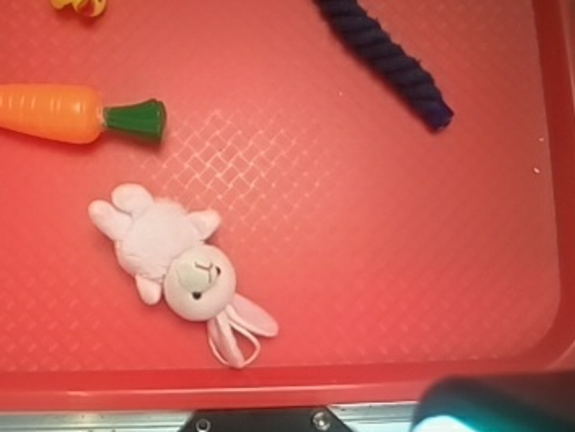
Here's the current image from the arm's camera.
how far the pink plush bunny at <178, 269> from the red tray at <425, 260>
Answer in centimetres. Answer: 13.3
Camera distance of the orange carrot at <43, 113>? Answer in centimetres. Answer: 26.4
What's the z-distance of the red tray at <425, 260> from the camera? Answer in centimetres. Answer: 29.7
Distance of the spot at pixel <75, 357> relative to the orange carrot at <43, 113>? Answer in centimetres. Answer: 12.6
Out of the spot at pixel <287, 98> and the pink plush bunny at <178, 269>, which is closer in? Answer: pink plush bunny at <178, 269>
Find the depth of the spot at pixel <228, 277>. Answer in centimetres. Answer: 26.0
